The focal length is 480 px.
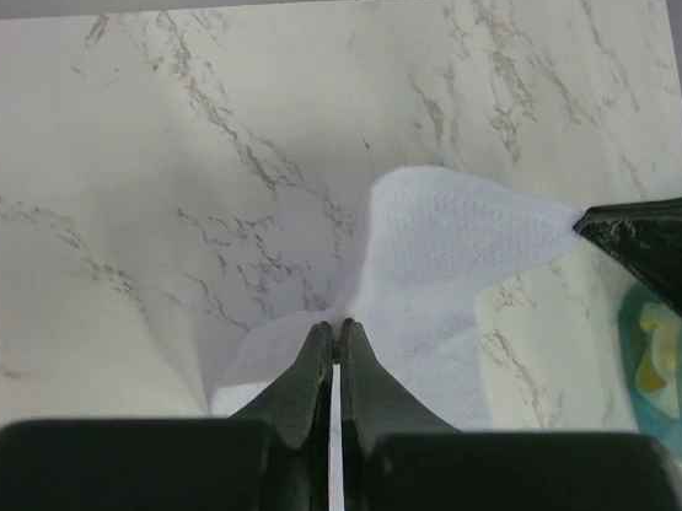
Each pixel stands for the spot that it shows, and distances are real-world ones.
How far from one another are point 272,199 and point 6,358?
147 mm

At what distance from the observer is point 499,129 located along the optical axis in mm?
393

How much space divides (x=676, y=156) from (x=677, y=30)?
0.19 meters

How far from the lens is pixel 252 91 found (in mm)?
271

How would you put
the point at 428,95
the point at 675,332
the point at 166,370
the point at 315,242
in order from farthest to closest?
the point at 675,332
the point at 428,95
the point at 315,242
the point at 166,370

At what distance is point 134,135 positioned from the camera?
234 millimetres

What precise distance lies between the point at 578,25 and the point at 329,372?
50.1 cm

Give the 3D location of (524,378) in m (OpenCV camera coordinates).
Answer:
(0.153, 0.103, 0.397)

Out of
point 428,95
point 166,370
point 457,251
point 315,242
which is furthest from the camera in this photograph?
point 428,95

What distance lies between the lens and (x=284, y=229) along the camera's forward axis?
0.911 ft

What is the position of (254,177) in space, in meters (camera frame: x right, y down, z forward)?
(-0.048, -0.043, 0.269)

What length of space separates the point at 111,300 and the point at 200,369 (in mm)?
56

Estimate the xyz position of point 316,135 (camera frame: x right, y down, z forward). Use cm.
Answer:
(-1.5, -7.2, 29.3)

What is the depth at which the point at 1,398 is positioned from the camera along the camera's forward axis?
19.8 centimetres

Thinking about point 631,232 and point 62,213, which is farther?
point 631,232

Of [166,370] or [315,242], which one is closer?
[166,370]

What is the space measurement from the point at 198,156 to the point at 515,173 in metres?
0.27

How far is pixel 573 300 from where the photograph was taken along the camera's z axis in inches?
17.45

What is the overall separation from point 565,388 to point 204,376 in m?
0.34

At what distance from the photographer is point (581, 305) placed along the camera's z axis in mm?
451

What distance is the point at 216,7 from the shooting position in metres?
0.26

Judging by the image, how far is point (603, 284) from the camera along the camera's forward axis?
18.73 inches

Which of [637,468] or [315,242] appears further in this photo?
[315,242]
